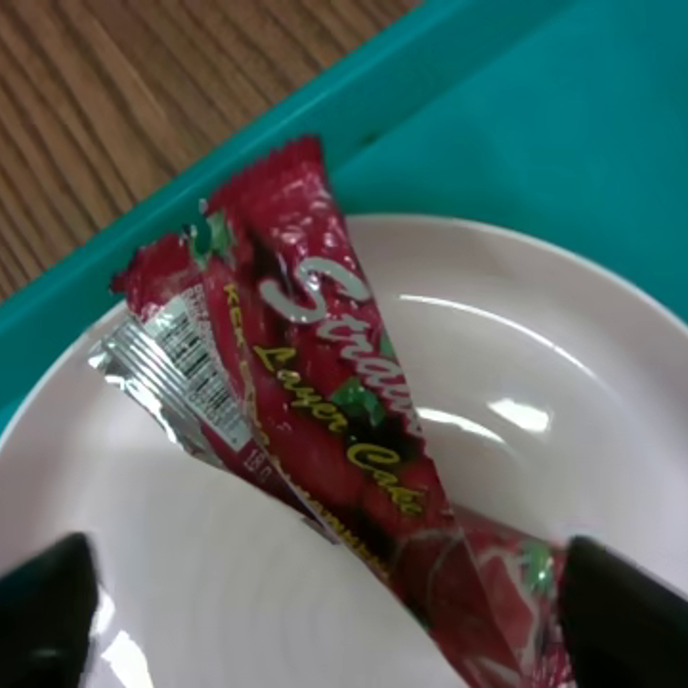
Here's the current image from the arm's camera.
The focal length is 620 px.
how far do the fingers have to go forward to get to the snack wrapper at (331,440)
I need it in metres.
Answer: 0.013 metres
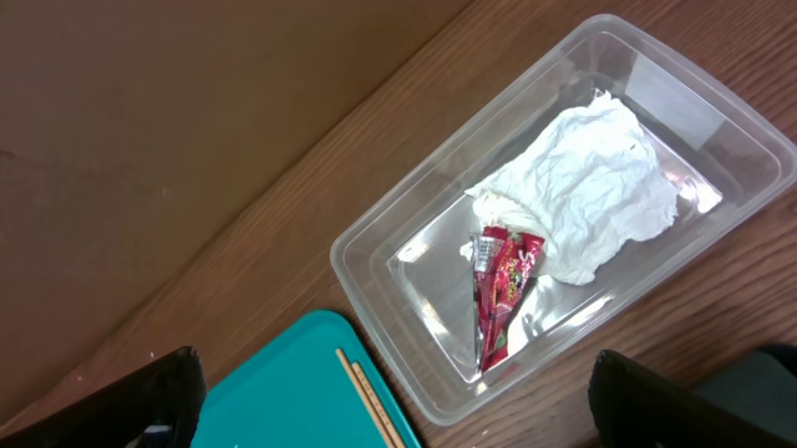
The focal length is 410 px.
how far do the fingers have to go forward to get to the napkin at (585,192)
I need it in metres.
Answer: 0.278 metres
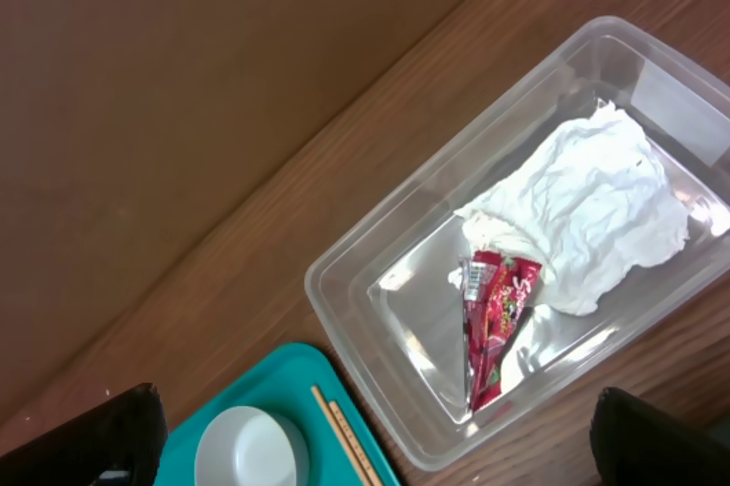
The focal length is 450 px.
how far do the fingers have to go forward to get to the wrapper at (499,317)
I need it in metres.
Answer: 0.232 metres
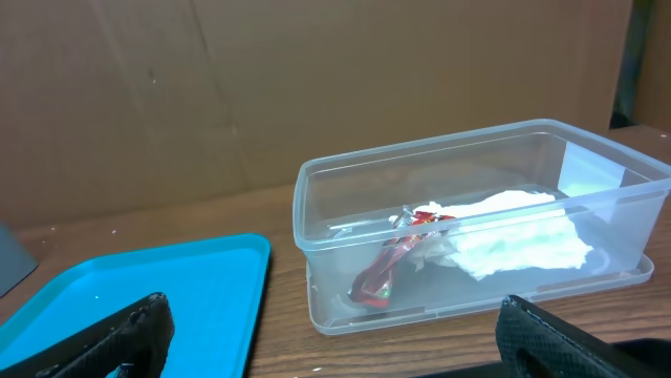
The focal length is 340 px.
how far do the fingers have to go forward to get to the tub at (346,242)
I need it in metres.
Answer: 0.157 metres
